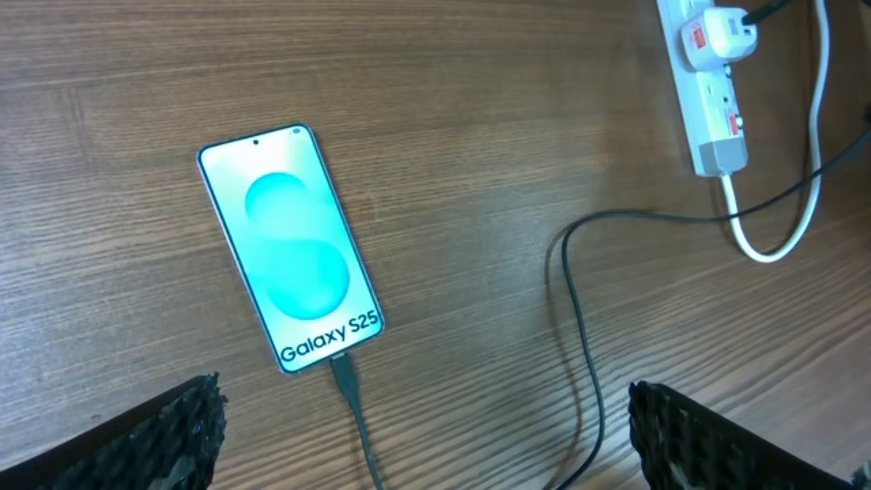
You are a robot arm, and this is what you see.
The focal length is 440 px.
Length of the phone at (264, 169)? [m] 0.144 m
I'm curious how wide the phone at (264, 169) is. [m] 0.070 m
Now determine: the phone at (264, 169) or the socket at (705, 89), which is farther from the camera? The socket
